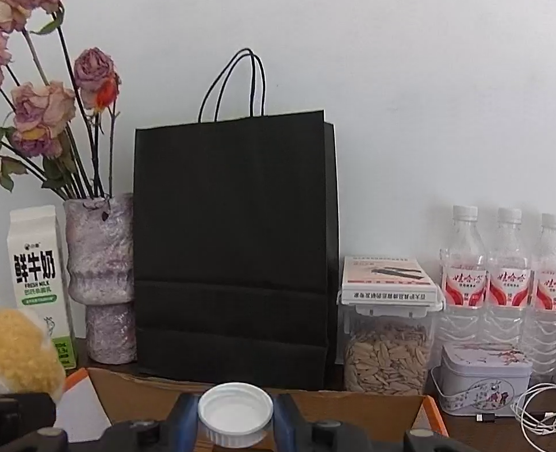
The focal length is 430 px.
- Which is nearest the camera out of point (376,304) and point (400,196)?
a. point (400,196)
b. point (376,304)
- b
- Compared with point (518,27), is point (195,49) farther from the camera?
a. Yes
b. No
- a
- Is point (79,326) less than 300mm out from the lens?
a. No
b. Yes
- a
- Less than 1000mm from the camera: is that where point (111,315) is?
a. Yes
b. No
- a
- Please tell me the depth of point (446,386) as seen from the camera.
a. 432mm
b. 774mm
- a
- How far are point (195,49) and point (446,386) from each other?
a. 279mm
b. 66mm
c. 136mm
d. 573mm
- d
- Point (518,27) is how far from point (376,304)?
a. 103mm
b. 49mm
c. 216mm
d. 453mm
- d
